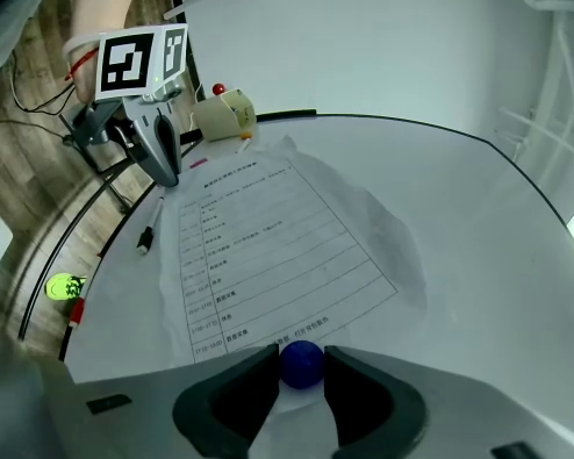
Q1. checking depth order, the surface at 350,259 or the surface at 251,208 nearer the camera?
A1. The surface at 350,259

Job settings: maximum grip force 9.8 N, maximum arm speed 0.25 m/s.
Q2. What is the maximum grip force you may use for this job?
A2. The maximum grip force is 9.8 N.

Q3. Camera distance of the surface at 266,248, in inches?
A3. Approximately 6.1 inches

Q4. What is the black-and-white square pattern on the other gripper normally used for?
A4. Visual tracking and locating by a camera

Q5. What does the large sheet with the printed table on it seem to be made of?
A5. Thin white paper

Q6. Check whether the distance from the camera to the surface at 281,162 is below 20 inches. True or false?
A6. True

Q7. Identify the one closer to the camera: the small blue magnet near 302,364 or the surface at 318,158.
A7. The small blue magnet near 302,364

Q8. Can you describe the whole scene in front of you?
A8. Your black gripper fingers hold a round dark blue object above a white surface, where a sheet of paper printed with a table lies. At the upper left, a person's arm is beside another grey gripper carrying a black-and-white marker, near a beige item with a red ball by it. A wood-look floor is visible on the left.

